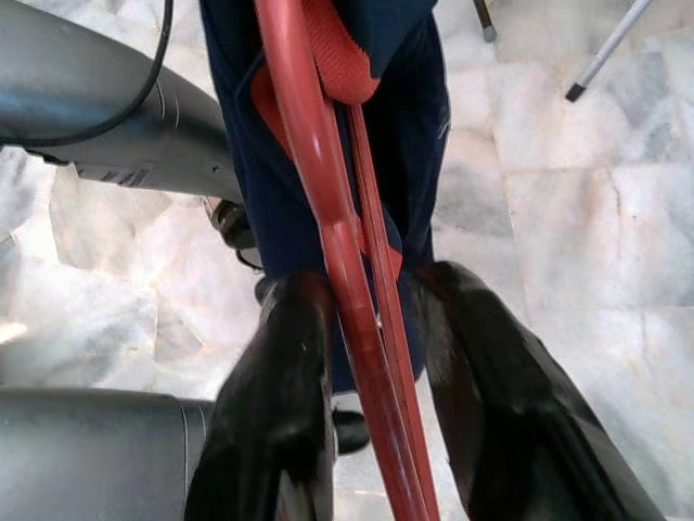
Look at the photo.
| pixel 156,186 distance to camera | 32.9cm. |
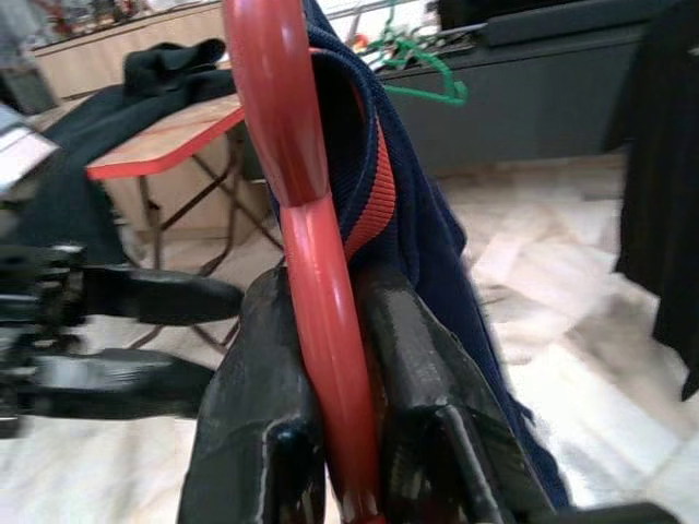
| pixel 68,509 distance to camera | 91.9cm. |
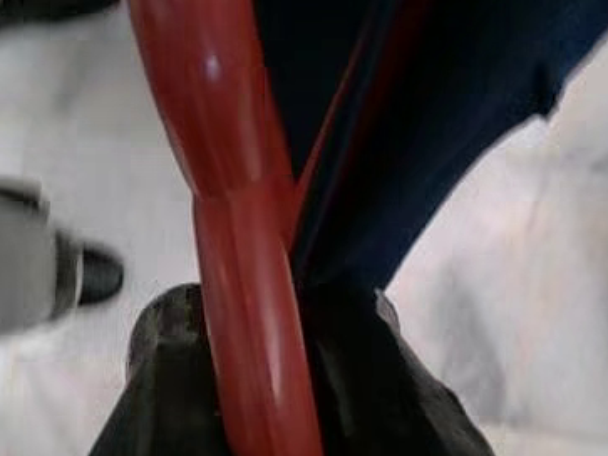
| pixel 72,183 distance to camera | 65.4cm. |
